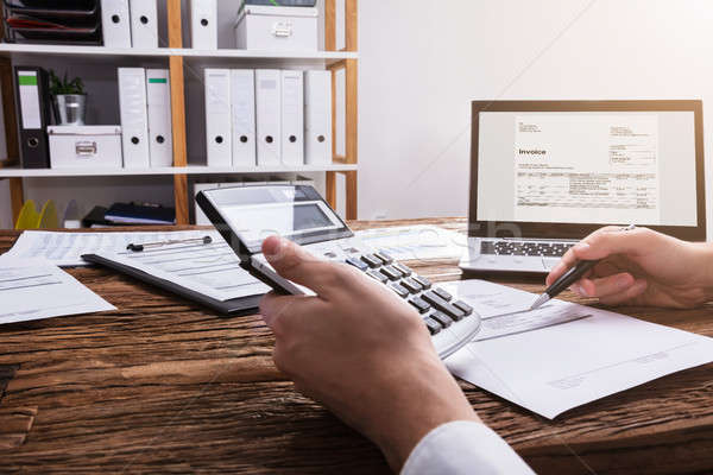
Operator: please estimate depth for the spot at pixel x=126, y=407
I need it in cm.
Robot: 67.2
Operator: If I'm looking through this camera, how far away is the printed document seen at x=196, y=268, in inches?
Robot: 40.5
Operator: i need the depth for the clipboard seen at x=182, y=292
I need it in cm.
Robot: 93.0
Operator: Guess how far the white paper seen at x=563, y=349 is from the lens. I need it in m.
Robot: 0.772
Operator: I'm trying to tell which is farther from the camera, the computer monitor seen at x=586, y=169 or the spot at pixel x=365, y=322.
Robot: computer monitor seen at x=586, y=169
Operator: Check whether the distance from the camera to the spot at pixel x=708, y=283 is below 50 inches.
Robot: Yep.
